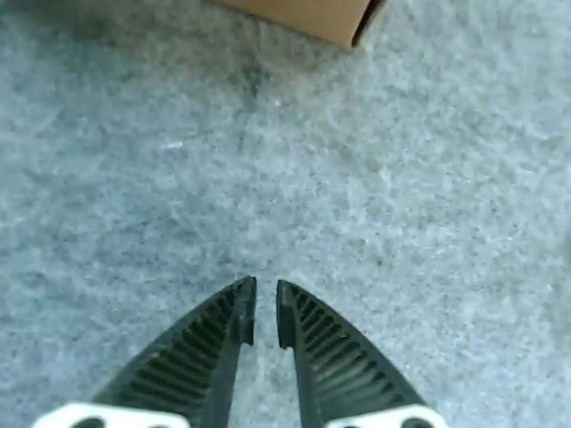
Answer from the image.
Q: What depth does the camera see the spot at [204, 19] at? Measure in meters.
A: 0.142 m.
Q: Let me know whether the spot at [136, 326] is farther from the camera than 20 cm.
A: No.
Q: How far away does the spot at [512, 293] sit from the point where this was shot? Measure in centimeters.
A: 14.0 cm.
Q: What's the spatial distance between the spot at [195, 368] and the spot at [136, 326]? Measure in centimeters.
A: 5.0 cm.
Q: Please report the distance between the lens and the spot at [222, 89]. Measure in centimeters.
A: 14.0 cm.
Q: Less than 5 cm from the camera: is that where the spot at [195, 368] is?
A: No.
